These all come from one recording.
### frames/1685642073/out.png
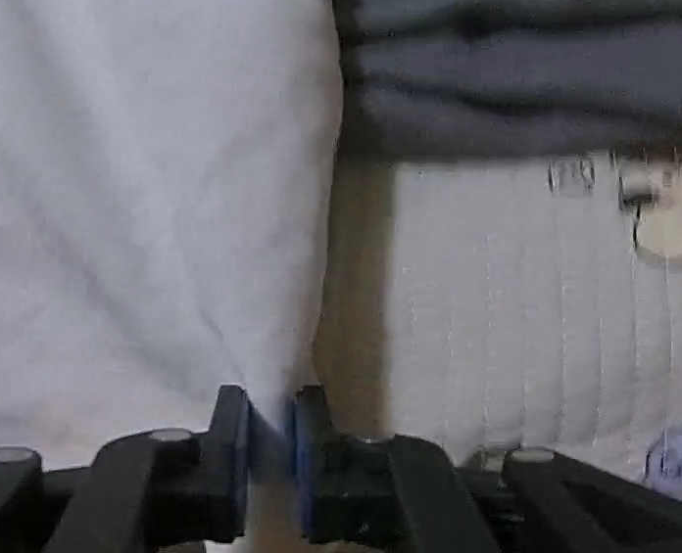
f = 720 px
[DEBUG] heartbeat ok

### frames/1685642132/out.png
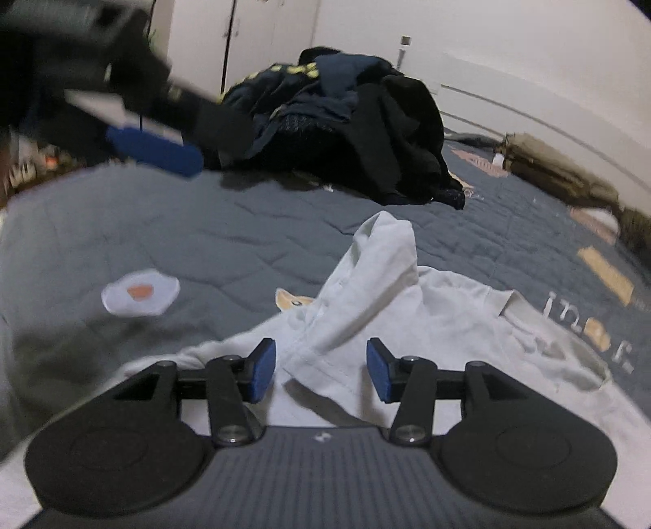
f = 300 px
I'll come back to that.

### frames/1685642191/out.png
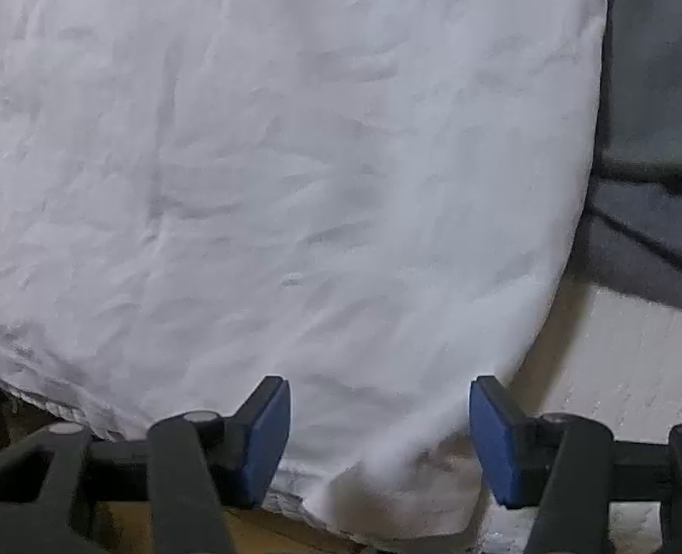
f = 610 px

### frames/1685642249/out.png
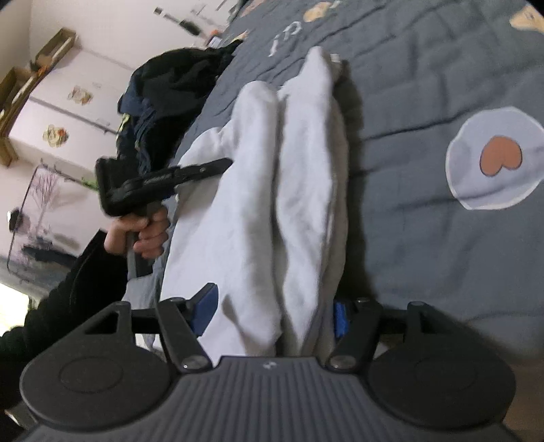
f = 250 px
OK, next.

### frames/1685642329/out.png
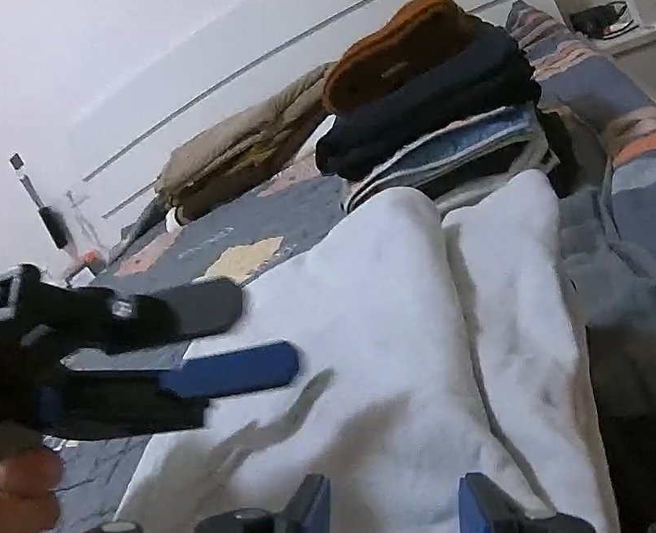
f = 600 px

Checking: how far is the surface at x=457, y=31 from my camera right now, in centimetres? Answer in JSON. {"estimate_cm": 61.9}
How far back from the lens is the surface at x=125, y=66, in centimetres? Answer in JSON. {"estimate_cm": 195.3}
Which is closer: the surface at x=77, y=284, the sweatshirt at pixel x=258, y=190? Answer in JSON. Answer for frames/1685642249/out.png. {"estimate": "sweatshirt at pixel x=258, y=190"}
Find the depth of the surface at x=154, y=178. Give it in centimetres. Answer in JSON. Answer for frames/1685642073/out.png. {"estimate_cm": 19.0}
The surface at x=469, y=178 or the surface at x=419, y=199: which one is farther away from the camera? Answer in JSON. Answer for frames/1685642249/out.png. {"estimate": "surface at x=419, y=199"}
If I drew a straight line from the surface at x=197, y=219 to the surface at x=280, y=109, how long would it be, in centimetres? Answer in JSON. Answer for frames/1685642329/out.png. {"estimate_cm": 38.3}
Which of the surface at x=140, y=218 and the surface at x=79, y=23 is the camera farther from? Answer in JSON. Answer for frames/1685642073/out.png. {"estimate": "surface at x=79, y=23"}
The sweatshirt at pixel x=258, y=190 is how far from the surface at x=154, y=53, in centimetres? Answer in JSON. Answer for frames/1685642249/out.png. {"estimate_cm": 249.4}
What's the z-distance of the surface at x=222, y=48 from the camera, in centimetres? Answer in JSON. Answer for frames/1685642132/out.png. {"estimate_cm": 143.2}
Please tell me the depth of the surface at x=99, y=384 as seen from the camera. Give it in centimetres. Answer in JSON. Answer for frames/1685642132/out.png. {"estimate_cm": 15.9}
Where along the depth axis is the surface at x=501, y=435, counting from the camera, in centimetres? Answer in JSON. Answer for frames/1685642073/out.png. {"estimate_cm": 18.7}
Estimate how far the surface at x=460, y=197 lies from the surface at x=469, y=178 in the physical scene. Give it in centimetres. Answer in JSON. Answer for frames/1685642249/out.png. {"estimate_cm": 1.2}
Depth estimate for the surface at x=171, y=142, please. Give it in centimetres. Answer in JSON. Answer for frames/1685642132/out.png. {"estimate_cm": 14.2}
